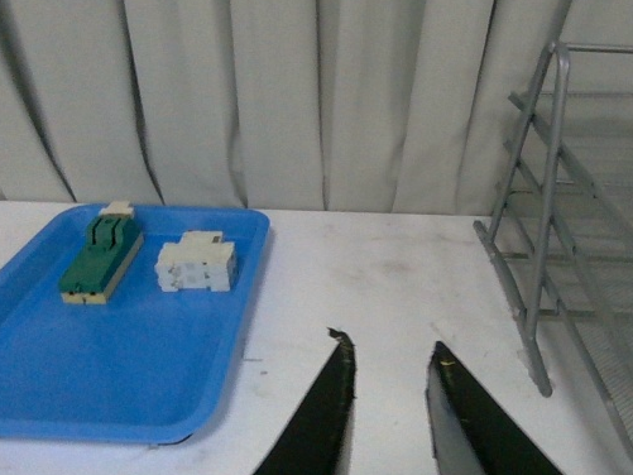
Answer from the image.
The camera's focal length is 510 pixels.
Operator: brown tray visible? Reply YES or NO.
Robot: NO
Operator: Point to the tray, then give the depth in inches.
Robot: (62, 353), 18.8 in
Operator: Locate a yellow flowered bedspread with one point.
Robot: I can't answer that: there isn't a yellow flowered bedspread in the photo.
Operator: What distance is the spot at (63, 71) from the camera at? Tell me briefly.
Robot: 22.9 in or so.
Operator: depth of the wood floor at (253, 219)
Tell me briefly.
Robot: I can't tell, because I don't see any wood floor.
